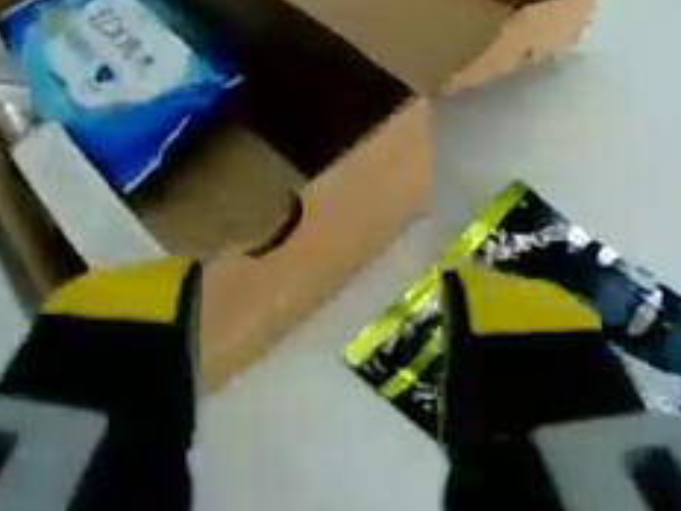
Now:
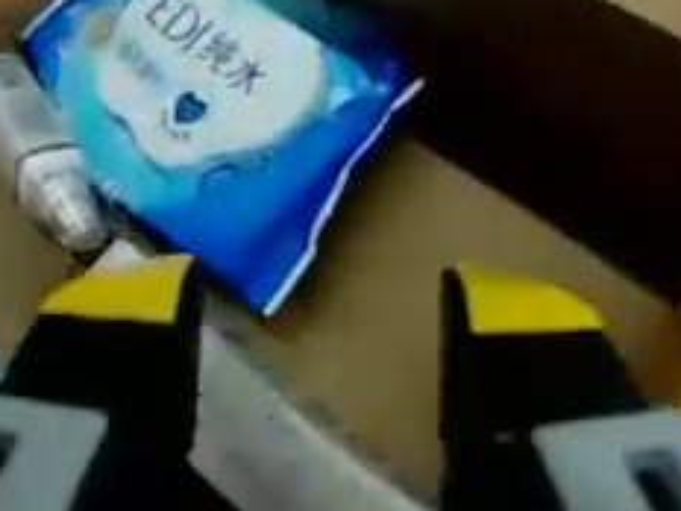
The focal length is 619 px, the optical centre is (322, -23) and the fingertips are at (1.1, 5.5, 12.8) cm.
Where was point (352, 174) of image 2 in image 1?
[190, 121]
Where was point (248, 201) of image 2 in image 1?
[126, 129]
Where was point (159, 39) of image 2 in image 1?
[94, 34]
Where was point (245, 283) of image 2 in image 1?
[114, 173]
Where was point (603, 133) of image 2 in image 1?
[329, 108]
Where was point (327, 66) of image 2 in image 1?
[191, 62]
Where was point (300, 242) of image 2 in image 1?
[152, 155]
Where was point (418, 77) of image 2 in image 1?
[241, 75]
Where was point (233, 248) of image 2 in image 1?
[112, 154]
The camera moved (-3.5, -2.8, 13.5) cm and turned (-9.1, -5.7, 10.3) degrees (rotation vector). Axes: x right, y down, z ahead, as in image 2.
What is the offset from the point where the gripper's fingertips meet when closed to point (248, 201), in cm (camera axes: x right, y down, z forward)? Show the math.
Same point in image 1: (126, 129)
Lens distortion: large, but it has little effect on this depth
Corrected for the turn = (126, 129) rotated by (9.1, 5.7, -10.3) degrees = (216, 51)
Parallax in y = 51 − 201 = -150 px
Pixels from centre = 51 − (-23) = 74 px
Depth = (focal length × move down − pixels from centre × move ahead) / parallax = (619 × (-2.8) − 74 × 13.5) / (-150) = (-1733.2 − 999) / (-150) = -2732.2 / (-150) = 18.2 cm
Right of the camera ≈ -2.3 cm
Down from the camera ≈ 6.9 cm
Offset = (right, down, depth) − fingertips = (-2.3, 6.9, 18.2) − (1.1, 5.5, 12.8) = (-3.4, 1.4, 5.4) cm
Between the fingers? no
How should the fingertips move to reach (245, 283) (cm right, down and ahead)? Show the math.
Same point in image 1: (114, 173)
Lens distortion: large, but it has little effect on this depth
Corrected for the turn = (114, 173) rotated by (9.1, 5.7, -10.3) degrees = (214, 92)
Parallax in y = 92 − 283 = -191 px
Pixels from centre = 92 − (-23) = 115 px
Depth = (focal length × move down − pixels from centre × move ahead) / parallax = (619 × (-2.8) − 115 × 13.5) / (-191) = (-1733.2 − 1552.5) / (-191) = -3285.7 / (-191) = 17.2 cm
Right of the camera ≈ -2.4 cm
Down from the camera ≈ 9.3 cm
Offset = (right, down, depth) − fingertips = (-2.4, 9.3, 17.2) − (1.1, 5.5, 12.8) = (-3.5, 3.8, 4.4) cm
Between the fingers? no
